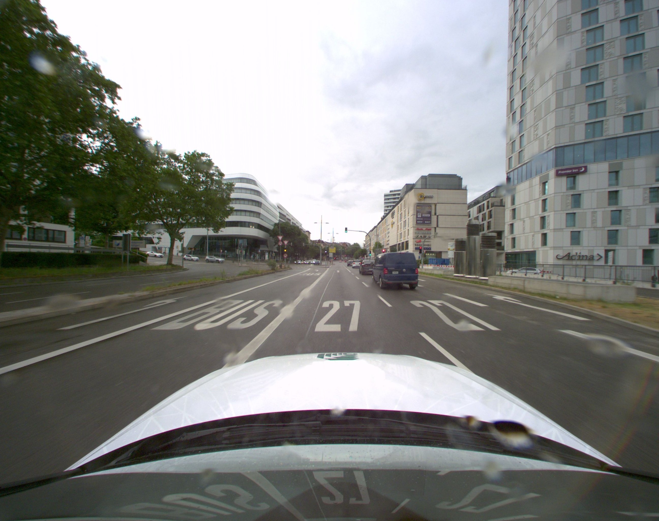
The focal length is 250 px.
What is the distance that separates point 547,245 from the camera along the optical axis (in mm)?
41630

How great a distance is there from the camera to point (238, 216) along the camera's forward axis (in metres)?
78.2

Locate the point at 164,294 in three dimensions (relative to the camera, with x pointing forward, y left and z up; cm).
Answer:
(1083, 743, -154)

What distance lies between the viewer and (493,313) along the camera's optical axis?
7.00 metres

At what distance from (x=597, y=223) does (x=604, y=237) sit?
2.31m

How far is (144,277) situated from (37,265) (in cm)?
835

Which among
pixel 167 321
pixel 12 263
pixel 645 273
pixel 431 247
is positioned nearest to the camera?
pixel 167 321

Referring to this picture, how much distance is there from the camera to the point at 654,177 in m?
34.7

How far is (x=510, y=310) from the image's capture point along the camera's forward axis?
24.0ft

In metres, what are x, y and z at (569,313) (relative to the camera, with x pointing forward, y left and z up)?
(6.85, -6.54, -1.49)

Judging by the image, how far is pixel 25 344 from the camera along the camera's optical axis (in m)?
4.49

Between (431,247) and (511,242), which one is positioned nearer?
(511,242)

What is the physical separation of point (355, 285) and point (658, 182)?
4953 cm

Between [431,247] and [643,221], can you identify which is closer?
[643,221]

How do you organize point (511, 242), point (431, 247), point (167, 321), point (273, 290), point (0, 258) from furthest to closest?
1. point (431, 247)
2. point (511, 242)
3. point (0, 258)
4. point (273, 290)
5. point (167, 321)

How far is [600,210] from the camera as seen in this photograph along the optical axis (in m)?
37.3

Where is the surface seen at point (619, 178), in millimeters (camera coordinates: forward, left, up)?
(36441, -42227, 11669)

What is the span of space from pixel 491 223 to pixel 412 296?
7238 cm

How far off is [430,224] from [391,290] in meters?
59.4

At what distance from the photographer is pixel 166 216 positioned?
35.4 meters

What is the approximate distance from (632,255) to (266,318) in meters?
53.5

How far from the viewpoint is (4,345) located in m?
4.41

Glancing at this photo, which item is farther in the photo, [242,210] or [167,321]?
[242,210]
